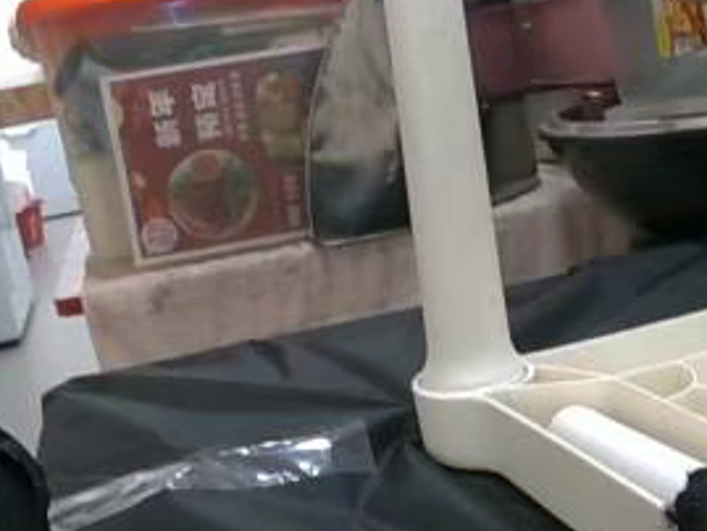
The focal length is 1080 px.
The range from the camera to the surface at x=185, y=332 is 1046 mm.
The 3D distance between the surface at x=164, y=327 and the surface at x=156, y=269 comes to 62 mm.
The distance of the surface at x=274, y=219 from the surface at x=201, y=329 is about 134 mm.
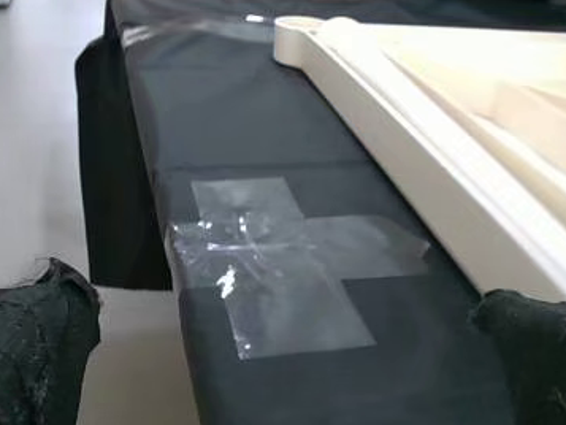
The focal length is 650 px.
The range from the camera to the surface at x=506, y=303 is 100 mm.
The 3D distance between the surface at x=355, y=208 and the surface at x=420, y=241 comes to 43 mm.
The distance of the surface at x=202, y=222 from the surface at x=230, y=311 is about 74 mm.
